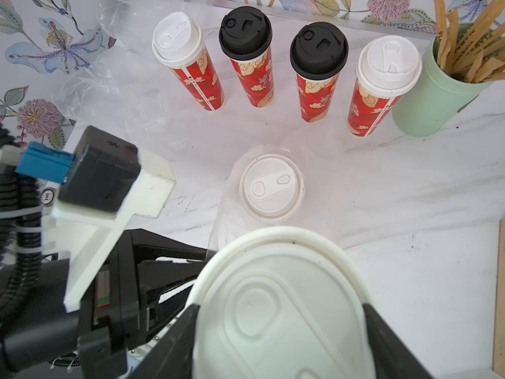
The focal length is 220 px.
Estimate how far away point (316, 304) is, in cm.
8.9
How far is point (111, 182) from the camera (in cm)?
11.8
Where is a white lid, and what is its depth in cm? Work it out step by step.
Pixel: (388, 67)
Edges: (377, 39), (400, 94)
Apparent size = sqrt((400 - 377)**2 + (94 - 39)**2) = 60 px
Physical size ~ 8.4 cm
Depth = focal length * physical size / apparent size = 220 * 8.4 / 60 = 30.8 cm
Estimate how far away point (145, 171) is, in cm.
11.9
